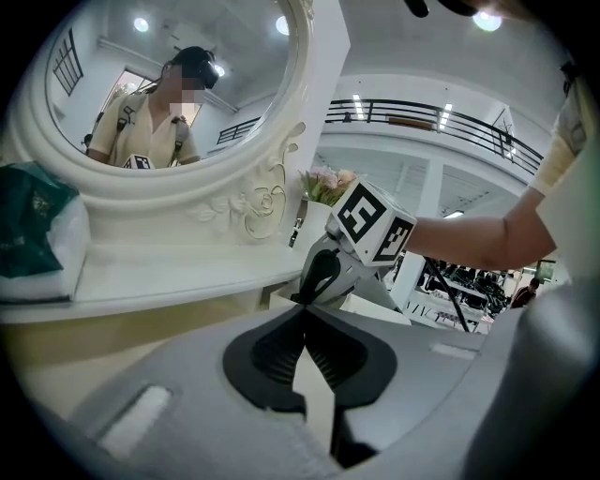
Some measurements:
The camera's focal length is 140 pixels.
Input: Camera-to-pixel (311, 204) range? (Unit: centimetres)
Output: 40.1 cm.
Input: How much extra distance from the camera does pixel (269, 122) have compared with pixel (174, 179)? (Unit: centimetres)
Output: 10.1 cm.
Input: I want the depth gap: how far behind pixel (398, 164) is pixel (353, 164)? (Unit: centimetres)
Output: 73.9 cm.
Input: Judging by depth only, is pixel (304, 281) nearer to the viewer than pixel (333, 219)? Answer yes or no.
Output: No.
